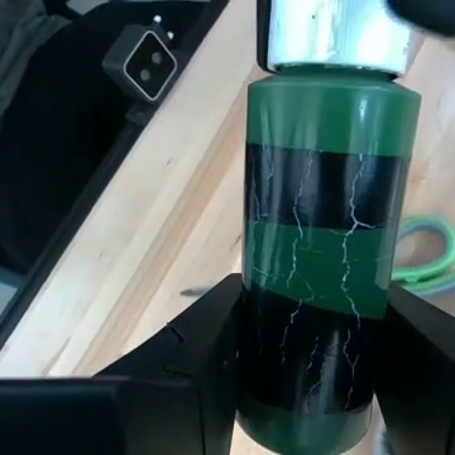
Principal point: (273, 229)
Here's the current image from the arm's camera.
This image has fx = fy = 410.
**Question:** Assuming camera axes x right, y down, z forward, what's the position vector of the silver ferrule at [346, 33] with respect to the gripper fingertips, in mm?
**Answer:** (3, -52, -38)

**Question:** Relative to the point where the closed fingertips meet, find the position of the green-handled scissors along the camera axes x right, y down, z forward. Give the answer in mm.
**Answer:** (82, 13, 134)

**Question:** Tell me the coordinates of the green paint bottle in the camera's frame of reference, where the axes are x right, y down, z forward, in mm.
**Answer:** (11, -19, 71)

